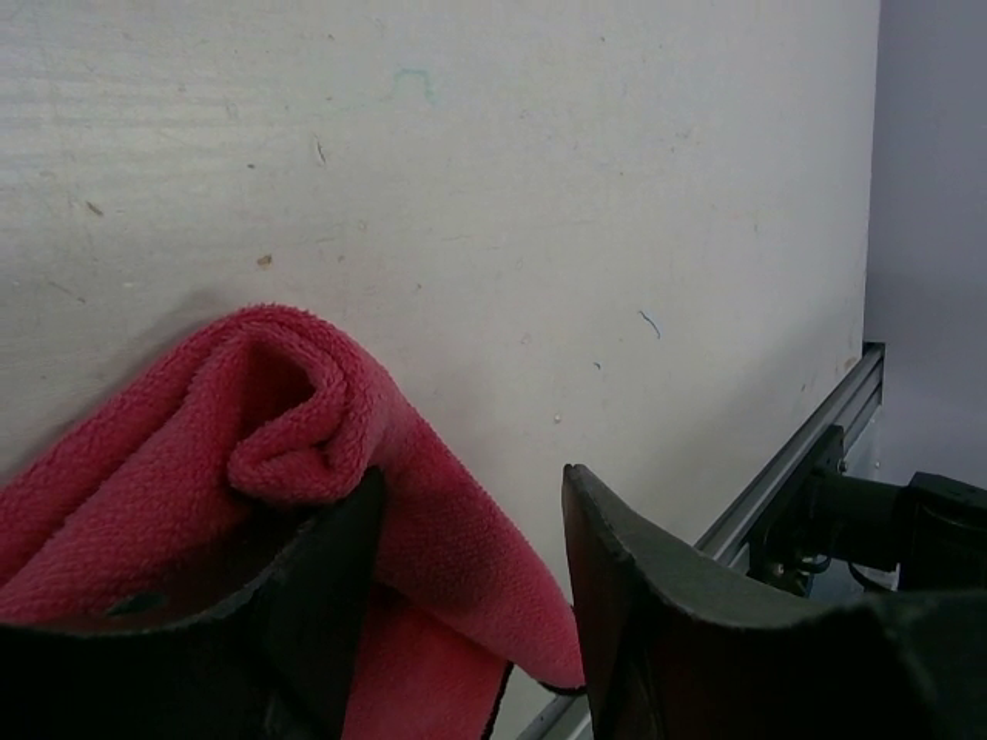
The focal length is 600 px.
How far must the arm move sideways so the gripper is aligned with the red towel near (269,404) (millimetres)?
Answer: Roughly 38 mm left for the red towel near (269,404).
